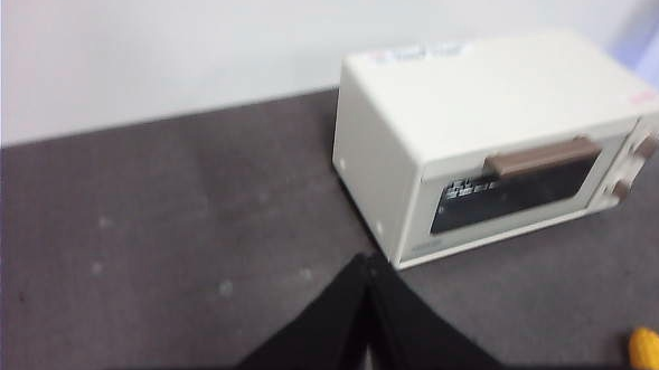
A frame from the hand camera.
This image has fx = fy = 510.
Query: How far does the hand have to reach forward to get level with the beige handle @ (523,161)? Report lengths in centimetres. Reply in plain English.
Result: The approach depth from the fingertips to the beige handle @ (523,161) is about 38.2cm.
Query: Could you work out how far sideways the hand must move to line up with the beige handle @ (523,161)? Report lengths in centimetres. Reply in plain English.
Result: The lateral move that lines the hand up with the beige handle @ (523,161) is 15.8cm right.
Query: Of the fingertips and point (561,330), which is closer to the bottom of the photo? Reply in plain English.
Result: Point (561,330) is nearer the bottom of the photo than the fingertips.
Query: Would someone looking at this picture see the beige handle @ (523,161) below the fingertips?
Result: No.
